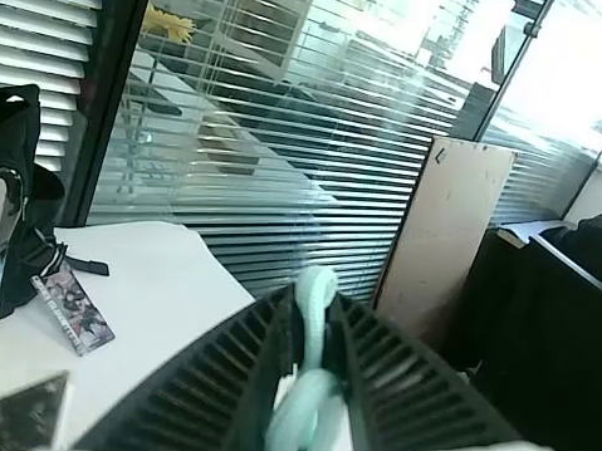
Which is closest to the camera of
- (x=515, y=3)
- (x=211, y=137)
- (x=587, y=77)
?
(x=211, y=137)

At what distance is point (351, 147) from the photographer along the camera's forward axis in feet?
3.81

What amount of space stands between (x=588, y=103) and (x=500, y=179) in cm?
48.3

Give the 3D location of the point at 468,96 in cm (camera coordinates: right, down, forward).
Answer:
(39.8, -30.8, 131.7)

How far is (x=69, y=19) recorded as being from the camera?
710 millimetres

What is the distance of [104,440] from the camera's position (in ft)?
0.29

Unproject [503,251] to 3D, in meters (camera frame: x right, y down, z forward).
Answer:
(0.586, 0.077, 1.608)

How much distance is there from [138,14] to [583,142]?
157.3cm

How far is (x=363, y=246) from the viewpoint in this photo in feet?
4.43

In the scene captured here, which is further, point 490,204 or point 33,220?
point 490,204

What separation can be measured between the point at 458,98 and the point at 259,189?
1.813 feet

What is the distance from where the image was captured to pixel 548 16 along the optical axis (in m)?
1.33

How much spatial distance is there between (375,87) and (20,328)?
2.518 feet

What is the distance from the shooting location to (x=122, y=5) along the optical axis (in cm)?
71.9

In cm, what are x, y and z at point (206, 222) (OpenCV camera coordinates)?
(-16.8, -0.5, 102.5)

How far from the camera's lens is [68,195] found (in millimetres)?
806

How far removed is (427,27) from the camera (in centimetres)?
112.2

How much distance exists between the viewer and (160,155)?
900 millimetres

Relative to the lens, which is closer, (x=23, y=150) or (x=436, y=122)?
(x=23, y=150)

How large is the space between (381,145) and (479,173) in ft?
1.10

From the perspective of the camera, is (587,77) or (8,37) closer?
(8,37)

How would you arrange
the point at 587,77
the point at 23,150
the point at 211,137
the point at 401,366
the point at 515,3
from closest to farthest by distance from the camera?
the point at 401,366 < the point at 23,150 < the point at 211,137 < the point at 515,3 < the point at 587,77

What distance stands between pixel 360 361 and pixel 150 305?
25.60 inches
